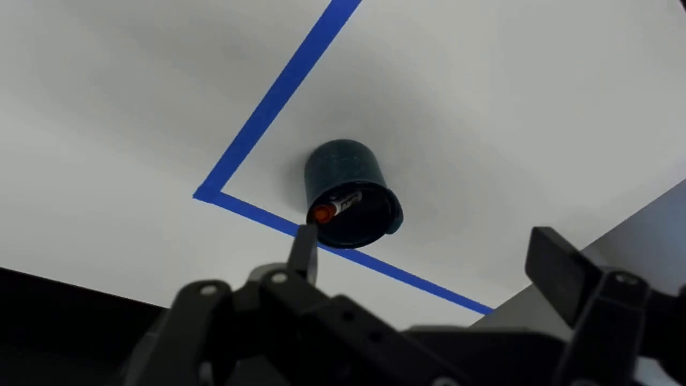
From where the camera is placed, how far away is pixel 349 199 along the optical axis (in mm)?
459

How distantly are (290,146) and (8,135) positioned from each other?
29.5cm

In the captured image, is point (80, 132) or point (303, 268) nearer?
point (303, 268)

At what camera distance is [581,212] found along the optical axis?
636mm

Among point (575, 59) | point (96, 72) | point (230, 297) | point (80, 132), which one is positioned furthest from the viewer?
point (575, 59)

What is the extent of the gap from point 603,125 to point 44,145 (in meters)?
0.68

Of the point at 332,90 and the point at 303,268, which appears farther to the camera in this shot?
the point at 332,90

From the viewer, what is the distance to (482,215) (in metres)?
0.61

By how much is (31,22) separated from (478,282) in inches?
28.15

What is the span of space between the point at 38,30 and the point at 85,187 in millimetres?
184

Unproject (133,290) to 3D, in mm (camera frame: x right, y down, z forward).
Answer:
(-323, 147, 601)

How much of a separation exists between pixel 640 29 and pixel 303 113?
1.292 feet

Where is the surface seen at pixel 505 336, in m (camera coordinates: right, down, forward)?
(0.038, 0.034, 0.094)

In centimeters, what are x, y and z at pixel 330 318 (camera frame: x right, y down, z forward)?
(-0.3, 2.9, 9.0)

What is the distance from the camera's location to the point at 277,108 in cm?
44.0

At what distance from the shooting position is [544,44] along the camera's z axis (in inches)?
17.29

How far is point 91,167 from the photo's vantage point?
1.487ft

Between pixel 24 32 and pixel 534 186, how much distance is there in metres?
0.63

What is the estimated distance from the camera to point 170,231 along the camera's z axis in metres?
0.54

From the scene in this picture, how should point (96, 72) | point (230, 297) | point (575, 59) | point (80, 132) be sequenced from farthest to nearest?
point (575, 59)
point (80, 132)
point (96, 72)
point (230, 297)

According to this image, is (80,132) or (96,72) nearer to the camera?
(96,72)

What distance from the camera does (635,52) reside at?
46.4 cm

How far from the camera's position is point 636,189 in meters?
0.62
